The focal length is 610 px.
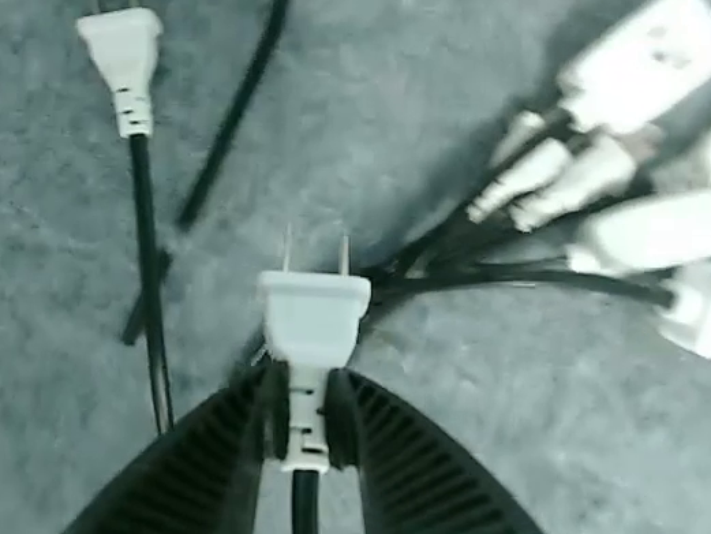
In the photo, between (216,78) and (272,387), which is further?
(216,78)

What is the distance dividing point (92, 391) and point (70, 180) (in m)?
0.071

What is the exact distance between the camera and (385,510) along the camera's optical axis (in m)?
0.091

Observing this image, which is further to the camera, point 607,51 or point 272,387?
point 607,51

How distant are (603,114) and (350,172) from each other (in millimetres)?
84

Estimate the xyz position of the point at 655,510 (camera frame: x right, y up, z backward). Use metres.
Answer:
(0.106, -0.086, -0.220)

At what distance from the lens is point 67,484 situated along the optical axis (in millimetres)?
209

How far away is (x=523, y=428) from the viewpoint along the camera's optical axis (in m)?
0.216

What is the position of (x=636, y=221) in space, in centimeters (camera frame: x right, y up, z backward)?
(8.7, 1.4, -19.1)

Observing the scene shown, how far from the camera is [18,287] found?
0.205 metres

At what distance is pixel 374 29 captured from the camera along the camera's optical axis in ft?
0.680

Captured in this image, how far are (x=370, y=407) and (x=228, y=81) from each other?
0.442 ft

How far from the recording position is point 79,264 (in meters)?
0.205

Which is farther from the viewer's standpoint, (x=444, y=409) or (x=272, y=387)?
(x=444, y=409)

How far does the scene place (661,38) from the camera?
19.4cm

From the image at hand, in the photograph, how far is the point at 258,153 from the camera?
0.207 metres

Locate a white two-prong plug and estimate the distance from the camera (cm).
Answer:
(313, 316), 13.0 cm

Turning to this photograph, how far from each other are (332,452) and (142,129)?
0.124 m
